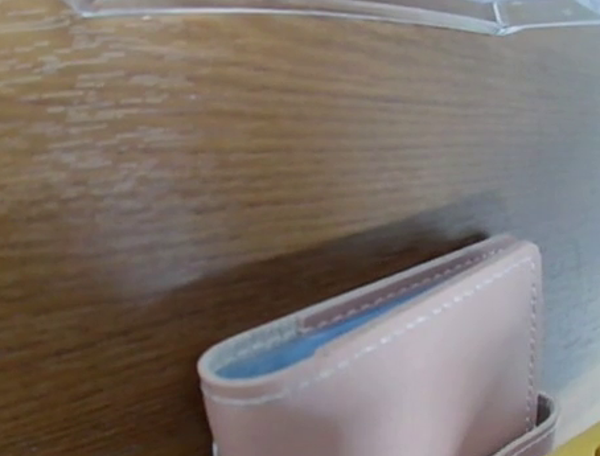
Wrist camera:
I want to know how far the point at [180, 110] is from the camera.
About 3.0 in
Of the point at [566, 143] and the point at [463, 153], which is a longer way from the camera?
The point at [566, 143]
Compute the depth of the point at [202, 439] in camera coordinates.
About 3.3 in
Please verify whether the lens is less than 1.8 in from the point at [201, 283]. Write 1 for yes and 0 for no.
0
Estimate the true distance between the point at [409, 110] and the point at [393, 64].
About 0.4 in
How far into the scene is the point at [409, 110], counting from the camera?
About 3.9 in
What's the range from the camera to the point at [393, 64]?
About 3.8 in
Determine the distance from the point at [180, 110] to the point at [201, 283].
About 1.0 in
